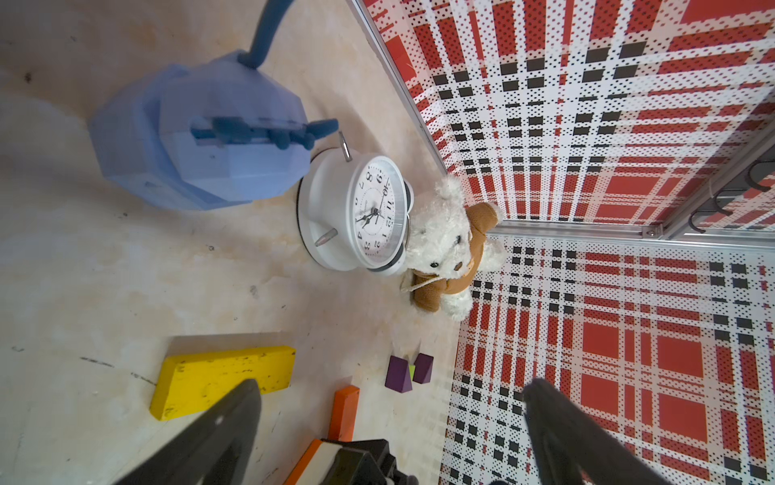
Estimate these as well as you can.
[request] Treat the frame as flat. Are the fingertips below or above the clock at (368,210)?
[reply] In the frame, the fingertips are below the clock at (368,210).
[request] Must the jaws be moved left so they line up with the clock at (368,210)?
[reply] Yes.
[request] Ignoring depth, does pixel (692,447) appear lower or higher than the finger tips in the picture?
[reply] In the picture, pixel (692,447) appears lower than the finger tips.
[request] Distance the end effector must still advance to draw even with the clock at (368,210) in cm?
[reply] That'd be 18.1cm.
